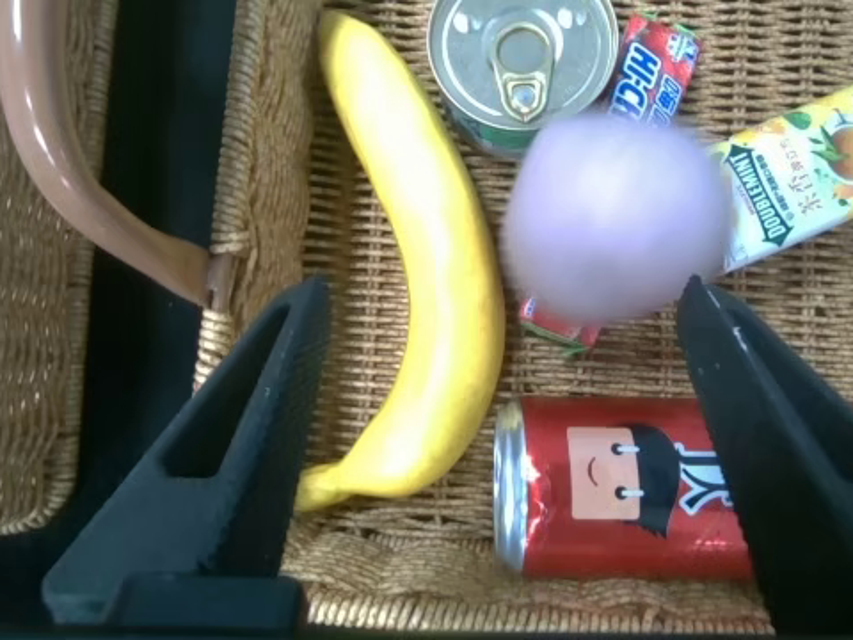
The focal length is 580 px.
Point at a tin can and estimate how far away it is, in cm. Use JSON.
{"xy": [523, 61], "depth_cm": 18.0}
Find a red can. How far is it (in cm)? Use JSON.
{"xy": [677, 539], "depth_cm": 16.6}
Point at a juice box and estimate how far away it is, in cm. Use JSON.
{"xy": [820, 168], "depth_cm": 18.6}
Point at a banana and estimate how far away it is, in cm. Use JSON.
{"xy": [420, 265], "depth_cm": 19.8}
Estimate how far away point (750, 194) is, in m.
0.191
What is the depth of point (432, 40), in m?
0.182
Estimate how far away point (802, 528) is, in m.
0.080
